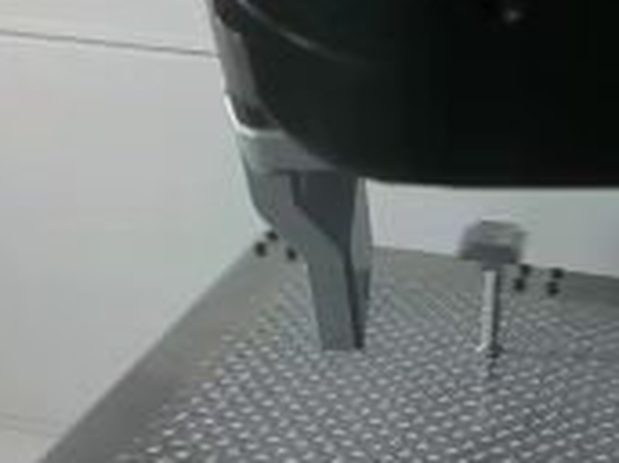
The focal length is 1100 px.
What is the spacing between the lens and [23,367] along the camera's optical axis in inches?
73.27

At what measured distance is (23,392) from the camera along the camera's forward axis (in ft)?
6.202

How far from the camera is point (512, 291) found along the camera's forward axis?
0.938 meters

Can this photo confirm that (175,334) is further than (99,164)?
No

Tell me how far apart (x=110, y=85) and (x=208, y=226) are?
233 millimetres

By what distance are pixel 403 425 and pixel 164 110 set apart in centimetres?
89.0

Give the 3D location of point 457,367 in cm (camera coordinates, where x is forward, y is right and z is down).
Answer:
(82.7, 11.2, 10.3)

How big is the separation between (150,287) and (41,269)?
17.7 centimetres

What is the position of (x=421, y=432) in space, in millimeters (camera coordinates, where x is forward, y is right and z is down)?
(754, 77, 139)

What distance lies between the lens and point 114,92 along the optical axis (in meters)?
1.575

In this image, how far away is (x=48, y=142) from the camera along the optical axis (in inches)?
64.87

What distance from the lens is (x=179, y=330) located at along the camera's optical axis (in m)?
0.888

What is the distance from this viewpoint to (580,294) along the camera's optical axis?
92.6 cm

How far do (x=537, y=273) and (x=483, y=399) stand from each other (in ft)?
0.693

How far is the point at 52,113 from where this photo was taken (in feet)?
5.327

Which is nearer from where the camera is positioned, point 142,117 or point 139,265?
point 142,117

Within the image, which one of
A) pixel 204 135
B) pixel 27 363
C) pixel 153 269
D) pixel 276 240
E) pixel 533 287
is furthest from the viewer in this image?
pixel 27 363
